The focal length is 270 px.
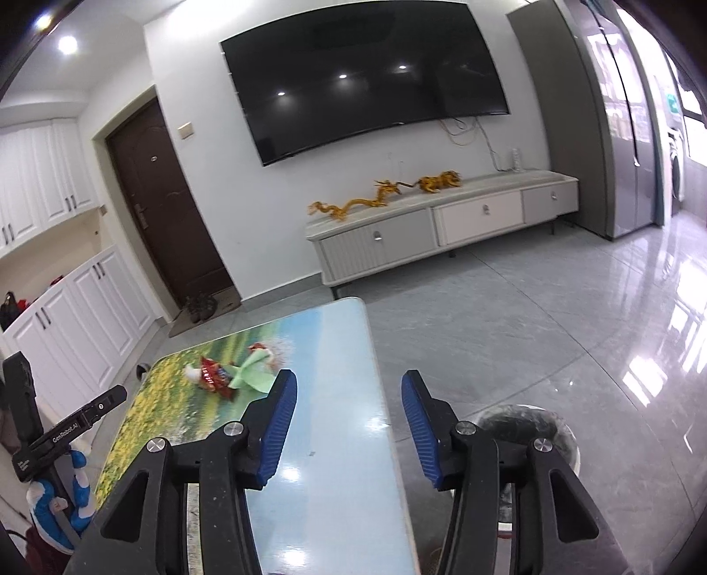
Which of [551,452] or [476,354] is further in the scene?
[476,354]

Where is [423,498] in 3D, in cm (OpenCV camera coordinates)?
(19.2, 48.9, 55.8)

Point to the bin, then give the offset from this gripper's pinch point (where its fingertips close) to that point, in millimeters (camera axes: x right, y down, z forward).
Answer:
(528,418), offset (321, 161, 251)

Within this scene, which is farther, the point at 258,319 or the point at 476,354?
the point at 258,319

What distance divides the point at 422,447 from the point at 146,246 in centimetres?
275.7

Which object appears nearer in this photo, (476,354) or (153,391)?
(153,391)

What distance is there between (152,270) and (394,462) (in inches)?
103.80

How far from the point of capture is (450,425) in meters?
0.08

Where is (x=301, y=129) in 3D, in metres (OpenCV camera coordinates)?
(-0.250, -0.933, 1.185)

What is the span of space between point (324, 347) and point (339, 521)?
0.28m

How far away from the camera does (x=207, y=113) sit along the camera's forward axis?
1101mm

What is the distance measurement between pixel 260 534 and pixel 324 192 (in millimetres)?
1537

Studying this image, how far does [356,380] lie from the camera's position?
367 millimetres

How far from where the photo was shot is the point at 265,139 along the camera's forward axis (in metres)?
1.18

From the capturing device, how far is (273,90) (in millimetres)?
1041

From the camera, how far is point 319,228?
135.6 centimetres

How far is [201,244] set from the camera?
2.09 metres

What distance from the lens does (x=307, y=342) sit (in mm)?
475
